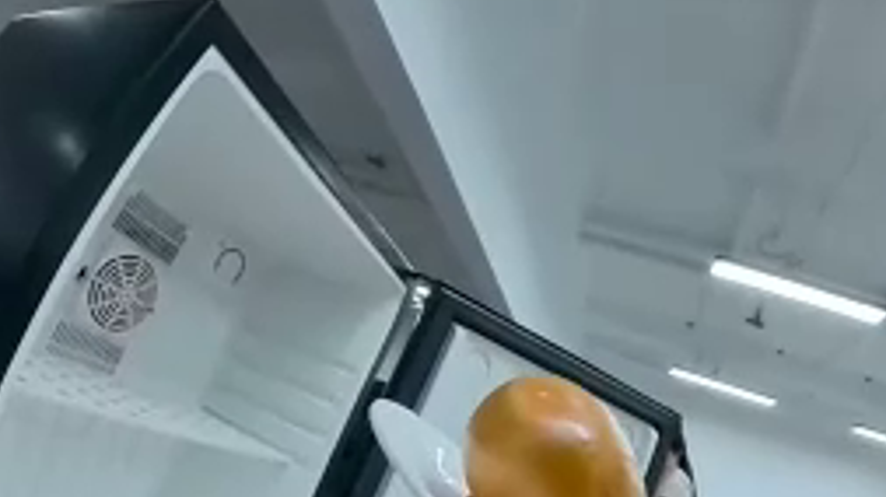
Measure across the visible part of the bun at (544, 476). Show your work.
True span: about 7.0 cm
Endpoints: (467, 476), (642, 476)
Span in the image = 642 - 467 = 175 px
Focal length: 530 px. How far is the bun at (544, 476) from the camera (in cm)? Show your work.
Distance = focal length * true span / span in the image = 530 * 7.0 / 175 = 21.2 cm
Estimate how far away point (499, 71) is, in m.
2.393
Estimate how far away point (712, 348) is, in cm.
591.6
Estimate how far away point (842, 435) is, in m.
6.117
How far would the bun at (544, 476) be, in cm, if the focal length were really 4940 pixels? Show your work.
Distance = focal length * true span / span in the image = 4940 * 7.0 / 175 = 197.6 cm
